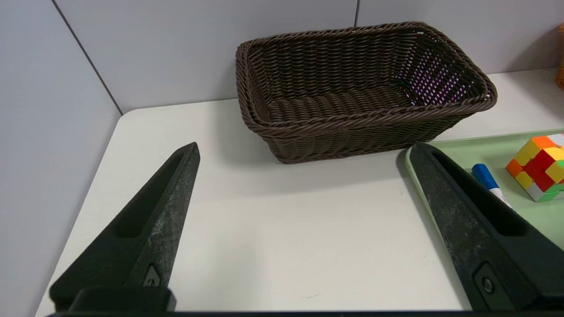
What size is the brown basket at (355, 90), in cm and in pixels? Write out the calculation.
Physical size ≈ 29.8 cm
Edge pixels: (239, 104), (486, 76)
Apparent size = sqrt((486 - 239)^2 + (104 - 76)^2) = 249 px
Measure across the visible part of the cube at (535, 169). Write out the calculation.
Physical size ≈ 7.6 cm
Edge pixels: (535, 137), (535, 200)
Apparent size = 200 - 137 = 63 px
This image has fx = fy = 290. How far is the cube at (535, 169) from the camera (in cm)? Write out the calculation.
Distance = focal length * physical size / apparent size = 290 * 7.6 / 63 = 35.0 cm
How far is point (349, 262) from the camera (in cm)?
30.2
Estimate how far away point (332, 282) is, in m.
0.290
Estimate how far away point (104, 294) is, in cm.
5.7
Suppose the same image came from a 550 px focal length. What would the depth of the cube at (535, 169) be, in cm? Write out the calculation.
Distance = focal length * physical size / apparent size = 550 * 7.6 / 63 = 66.3 cm
